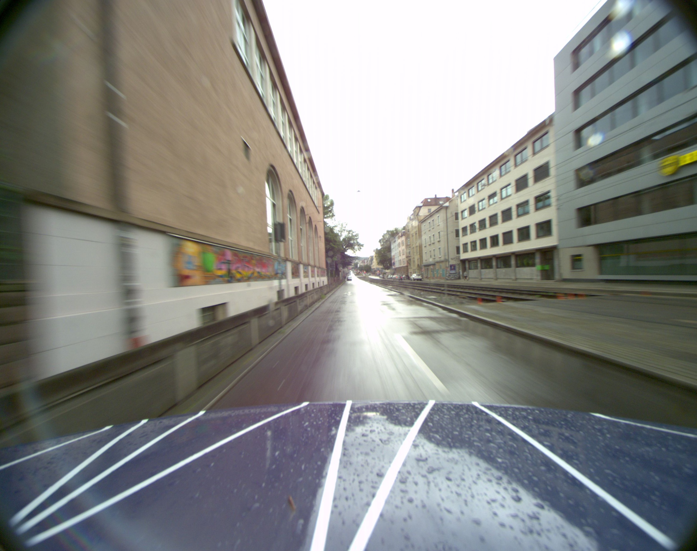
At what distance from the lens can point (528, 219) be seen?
92.9 feet

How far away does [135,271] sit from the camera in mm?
4730

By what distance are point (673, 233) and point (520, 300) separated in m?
12.8

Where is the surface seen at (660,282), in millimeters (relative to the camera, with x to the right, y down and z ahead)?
(20768, 297, 16374)

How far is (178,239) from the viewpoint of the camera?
5.83 meters

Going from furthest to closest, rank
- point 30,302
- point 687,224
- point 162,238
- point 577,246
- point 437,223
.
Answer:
point 437,223 > point 577,246 > point 687,224 > point 162,238 > point 30,302

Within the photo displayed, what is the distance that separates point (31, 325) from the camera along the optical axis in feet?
10.4

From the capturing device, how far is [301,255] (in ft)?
66.9

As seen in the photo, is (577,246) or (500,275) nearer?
(577,246)

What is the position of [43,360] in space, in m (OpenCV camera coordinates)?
(-4.00, 1.07, 3.19)

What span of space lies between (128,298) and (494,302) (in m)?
11.6

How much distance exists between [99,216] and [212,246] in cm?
321

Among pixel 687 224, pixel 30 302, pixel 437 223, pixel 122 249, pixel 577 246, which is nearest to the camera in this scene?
pixel 30 302

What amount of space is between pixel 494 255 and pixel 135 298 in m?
39.7

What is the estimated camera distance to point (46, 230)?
3367 millimetres

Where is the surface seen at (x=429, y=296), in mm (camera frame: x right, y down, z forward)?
(4537, 1011, 13995)

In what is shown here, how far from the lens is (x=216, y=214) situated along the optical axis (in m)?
7.79

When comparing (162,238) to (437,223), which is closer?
(162,238)

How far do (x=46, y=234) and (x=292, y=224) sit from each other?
1697cm

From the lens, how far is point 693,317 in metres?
6.10

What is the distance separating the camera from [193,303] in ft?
20.6

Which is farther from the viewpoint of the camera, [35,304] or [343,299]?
[343,299]

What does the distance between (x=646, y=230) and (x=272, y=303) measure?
22305mm
